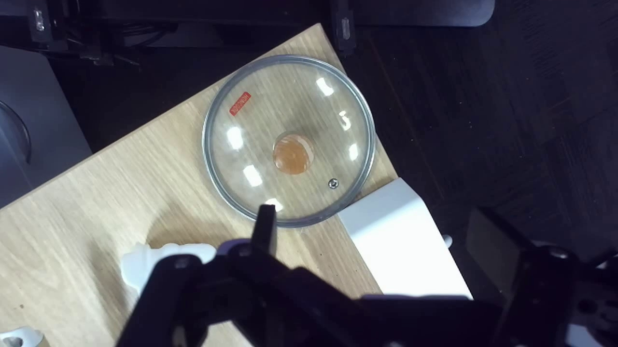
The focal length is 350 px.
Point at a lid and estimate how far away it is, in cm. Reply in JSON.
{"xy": [288, 139], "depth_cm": 30.6}
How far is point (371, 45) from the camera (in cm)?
119.4
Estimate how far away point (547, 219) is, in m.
1.409
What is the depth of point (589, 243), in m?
1.460
